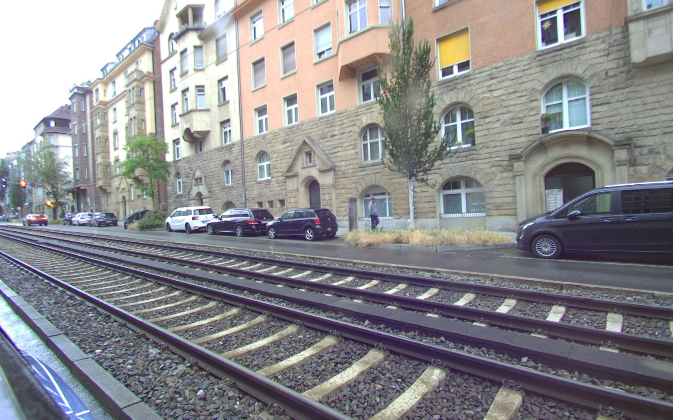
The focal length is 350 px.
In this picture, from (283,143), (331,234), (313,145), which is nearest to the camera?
(331,234)

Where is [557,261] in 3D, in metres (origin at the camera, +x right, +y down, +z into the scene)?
(5.94, 1.34, 9.18)

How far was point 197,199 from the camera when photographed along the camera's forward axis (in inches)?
1217

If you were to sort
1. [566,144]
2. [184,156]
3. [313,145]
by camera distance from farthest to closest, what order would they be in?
[184,156], [313,145], [566,144]

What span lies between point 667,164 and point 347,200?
13.1 metres

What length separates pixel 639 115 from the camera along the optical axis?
1161 cm

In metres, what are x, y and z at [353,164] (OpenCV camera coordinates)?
(1.23, -2.41, 19.46)

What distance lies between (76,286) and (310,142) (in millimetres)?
15258

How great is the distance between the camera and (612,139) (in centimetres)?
1185

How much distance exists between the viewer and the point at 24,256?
13852mm

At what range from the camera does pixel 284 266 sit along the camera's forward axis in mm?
9403

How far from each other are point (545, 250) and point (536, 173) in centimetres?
538

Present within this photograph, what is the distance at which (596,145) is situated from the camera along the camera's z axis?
1240 centimetres

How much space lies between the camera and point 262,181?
981 inches

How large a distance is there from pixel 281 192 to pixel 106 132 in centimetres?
3467

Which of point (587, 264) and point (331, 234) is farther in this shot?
point (331, 234)

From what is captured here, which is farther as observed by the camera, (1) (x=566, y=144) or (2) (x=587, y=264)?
(1) (x=566, y=144)

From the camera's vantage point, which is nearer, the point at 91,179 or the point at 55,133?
the point at 91,179

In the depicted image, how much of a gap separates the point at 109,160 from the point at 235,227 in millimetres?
36323

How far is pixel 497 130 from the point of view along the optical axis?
1456 centimetres

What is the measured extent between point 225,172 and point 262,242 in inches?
560

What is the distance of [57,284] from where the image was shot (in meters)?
7.36

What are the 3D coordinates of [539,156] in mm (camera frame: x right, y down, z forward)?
(8067, -1966, 13572)
